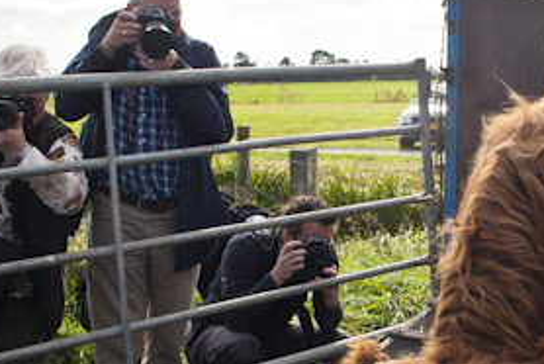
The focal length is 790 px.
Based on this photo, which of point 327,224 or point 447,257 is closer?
point 447,257

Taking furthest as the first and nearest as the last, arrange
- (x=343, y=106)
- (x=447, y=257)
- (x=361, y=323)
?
(x=343, y=106)
(x=361, y=323)
(x=447, y=257)

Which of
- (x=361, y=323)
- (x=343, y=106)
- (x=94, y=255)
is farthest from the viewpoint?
(x=343, y=106)

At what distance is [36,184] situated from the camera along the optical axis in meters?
3.62

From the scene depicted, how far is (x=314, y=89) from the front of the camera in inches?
2917

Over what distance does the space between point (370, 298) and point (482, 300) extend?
375 centimetres

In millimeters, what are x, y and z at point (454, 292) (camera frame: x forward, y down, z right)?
(2743, 395, 649)

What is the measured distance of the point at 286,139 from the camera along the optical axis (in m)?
3.73

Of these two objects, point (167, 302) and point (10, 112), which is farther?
point (167, 302)

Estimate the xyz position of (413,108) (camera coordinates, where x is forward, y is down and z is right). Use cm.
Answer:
(2260, -214, 411)

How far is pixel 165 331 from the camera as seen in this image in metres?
4.06

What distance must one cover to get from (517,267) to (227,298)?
2.09 metres

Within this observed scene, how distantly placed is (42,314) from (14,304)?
0.12 metres

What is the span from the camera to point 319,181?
11.1 m

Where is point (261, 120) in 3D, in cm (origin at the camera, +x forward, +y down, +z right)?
(3731, -286, -42)

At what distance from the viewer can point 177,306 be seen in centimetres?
404

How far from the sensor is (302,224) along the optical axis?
4.35m

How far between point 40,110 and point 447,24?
214 cm

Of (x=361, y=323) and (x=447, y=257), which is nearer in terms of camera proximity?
(x=447, y=257)

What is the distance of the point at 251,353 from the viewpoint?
4347mm

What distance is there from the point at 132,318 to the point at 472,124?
2.10 m

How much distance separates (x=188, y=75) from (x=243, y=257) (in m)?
1.24

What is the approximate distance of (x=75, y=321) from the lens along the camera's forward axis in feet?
19.1
